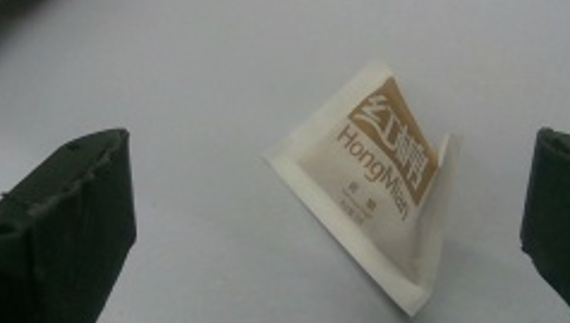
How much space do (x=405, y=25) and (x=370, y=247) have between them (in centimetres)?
9.5

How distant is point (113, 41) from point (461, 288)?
0.16 meters

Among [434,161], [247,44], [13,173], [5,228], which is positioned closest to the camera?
[5,228]

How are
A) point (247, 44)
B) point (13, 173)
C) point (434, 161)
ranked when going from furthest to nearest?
point (247, 44) → point (13, 173) → point (434, 161)

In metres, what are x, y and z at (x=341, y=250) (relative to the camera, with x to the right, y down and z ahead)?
(0.016, 0.026, 0.156)

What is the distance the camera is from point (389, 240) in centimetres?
14.8

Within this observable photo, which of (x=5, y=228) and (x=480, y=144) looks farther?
(x=480, y=144)

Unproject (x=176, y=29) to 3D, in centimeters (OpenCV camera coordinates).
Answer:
(-4.5, -5.4, 20.9)

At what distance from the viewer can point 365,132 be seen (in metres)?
0.16

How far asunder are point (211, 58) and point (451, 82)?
0.09 metres

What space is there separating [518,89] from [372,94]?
0.196 feet

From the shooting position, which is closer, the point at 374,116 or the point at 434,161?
the point at 434,161

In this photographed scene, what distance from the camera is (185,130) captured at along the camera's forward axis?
0.597 feet

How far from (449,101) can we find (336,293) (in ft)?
0.26

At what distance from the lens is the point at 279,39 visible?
0.663 feet

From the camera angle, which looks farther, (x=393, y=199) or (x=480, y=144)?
(x=480, y=144)

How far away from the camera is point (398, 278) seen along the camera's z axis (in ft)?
0.48

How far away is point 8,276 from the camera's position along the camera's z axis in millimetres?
64

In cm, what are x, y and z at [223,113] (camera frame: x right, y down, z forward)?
(-2.2, -1.7, 18.5)

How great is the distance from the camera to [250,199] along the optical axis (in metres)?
0.17

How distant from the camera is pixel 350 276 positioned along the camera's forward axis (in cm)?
15.1

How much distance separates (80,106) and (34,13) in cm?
6.3

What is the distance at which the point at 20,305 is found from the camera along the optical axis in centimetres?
6.5
